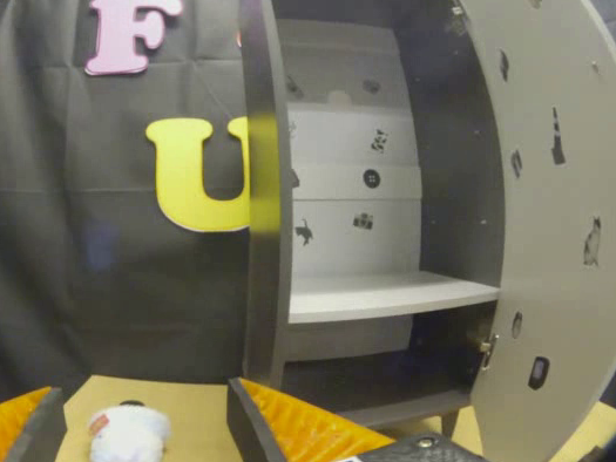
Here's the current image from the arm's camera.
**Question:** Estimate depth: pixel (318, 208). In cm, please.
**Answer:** 80.0 cm.

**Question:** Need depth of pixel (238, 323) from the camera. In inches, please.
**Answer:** 36.3 in.

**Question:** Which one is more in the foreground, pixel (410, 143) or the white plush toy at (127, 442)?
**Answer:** The white plush toy at (127, 442).

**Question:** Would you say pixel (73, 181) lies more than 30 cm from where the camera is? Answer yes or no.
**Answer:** Yes.

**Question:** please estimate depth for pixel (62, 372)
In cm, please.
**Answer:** 81.3 cm.

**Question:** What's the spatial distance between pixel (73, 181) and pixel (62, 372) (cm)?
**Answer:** 62.2 cm.

